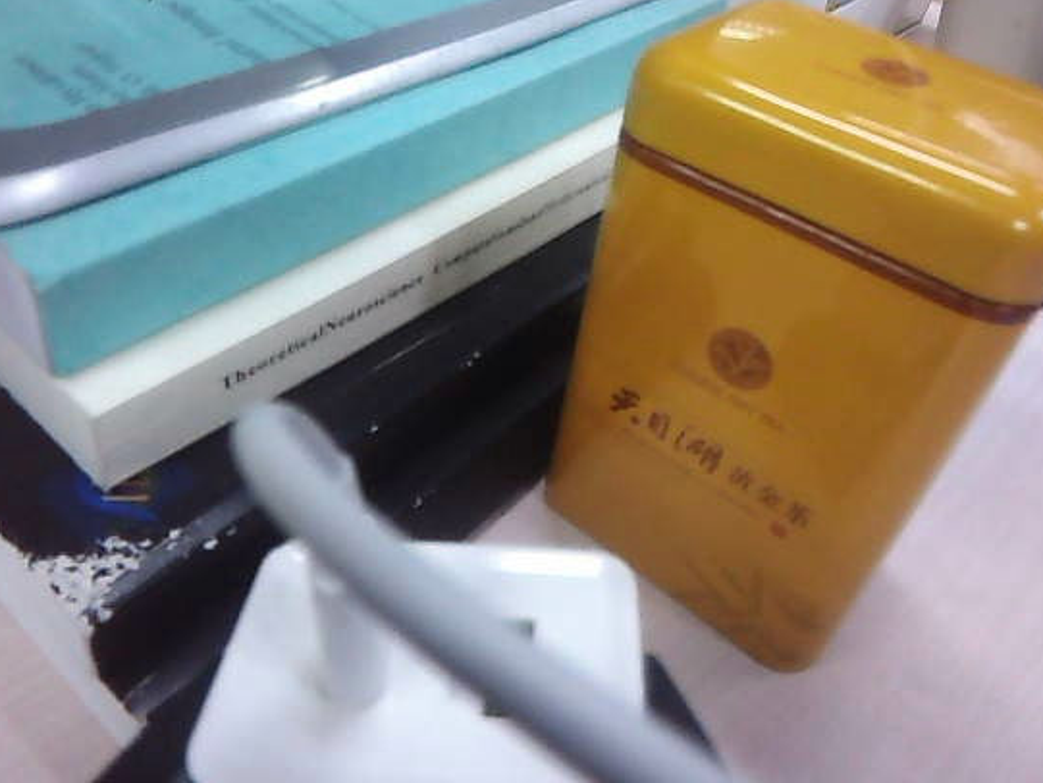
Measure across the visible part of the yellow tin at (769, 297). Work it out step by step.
True span ≈ 13.9 cm
Edges: (609, 544), (929, 51)
Span in pixels = √((929 - 609)² + (544 - 51)²) = 588 px
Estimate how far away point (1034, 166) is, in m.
0.14
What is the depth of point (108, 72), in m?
0.20
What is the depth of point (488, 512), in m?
0.24
